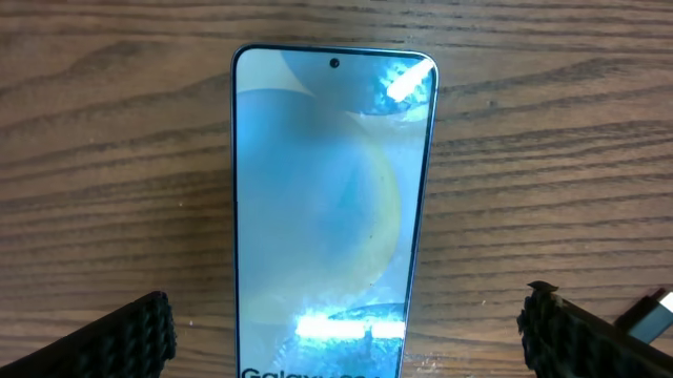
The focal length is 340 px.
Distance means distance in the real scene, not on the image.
> How far would I have to move to get from pixel [200, 276] to pixel [43, 122] in a straight line?
8.9 centimeters
> please estimate depth for pixel [200, 276]
15.3 centimeters
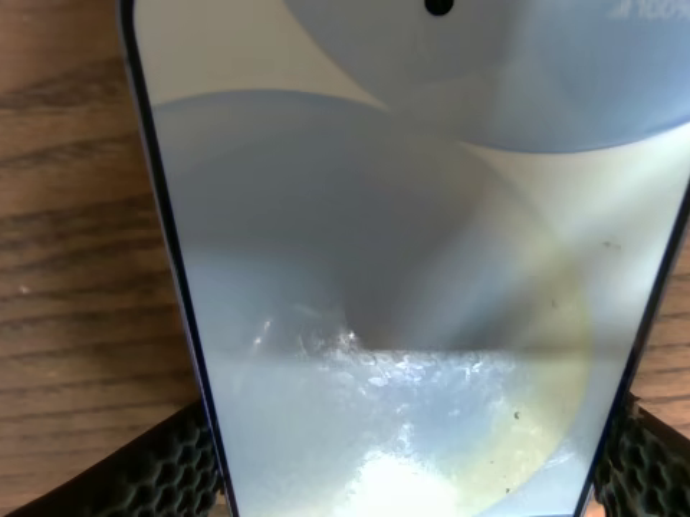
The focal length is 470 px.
> How far would I have to move to get from pixel [364, 283] to pixel [410, 177] in a straight line?
1.8 centimeters
> please estimate depth for pixel [364, 283]
7.2 centimeters
